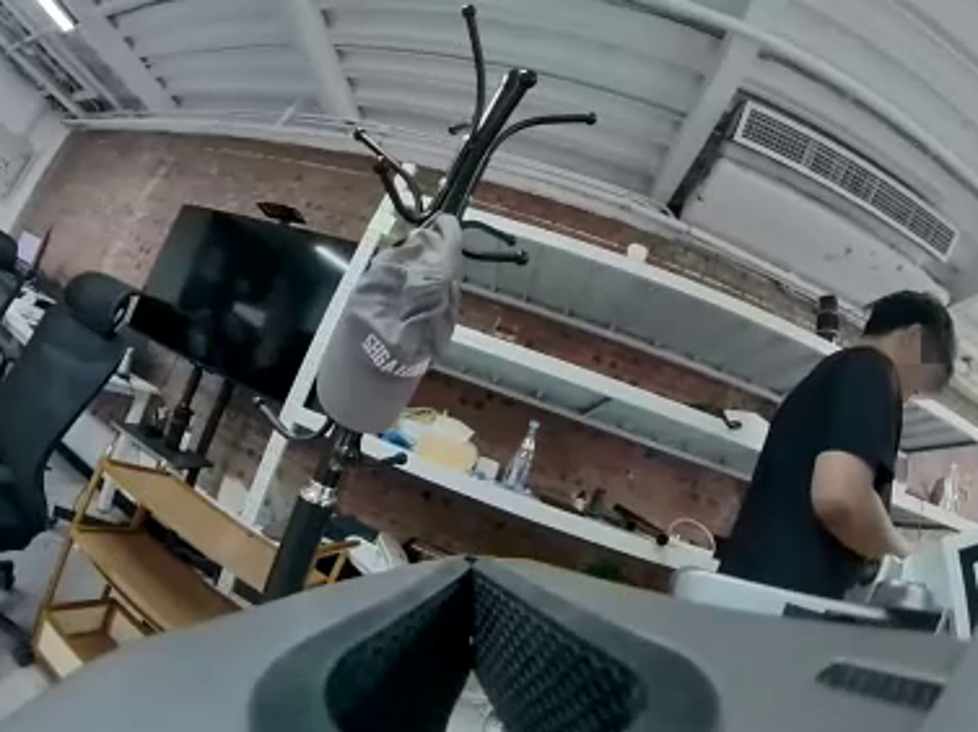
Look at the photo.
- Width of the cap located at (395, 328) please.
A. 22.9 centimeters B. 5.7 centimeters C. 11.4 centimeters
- C.
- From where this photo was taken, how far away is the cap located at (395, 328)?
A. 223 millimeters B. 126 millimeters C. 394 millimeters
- C.
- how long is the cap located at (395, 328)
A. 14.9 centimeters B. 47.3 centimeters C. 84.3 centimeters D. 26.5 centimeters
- D.
